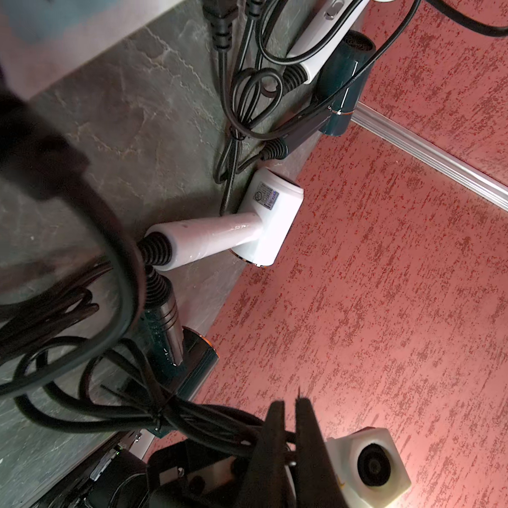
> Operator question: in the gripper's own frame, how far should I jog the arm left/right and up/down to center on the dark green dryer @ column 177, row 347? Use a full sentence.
The in-plane displacement from the gripper axis to the dark green dryer @ column 177, row 347 amounts to 12.3 cm to the left and 13.9 cm down.
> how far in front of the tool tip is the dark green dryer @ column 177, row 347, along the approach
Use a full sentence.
The fingertips would come level with the dark green dryer @ column 177, row 347 after a forward move of 17.1 cm.
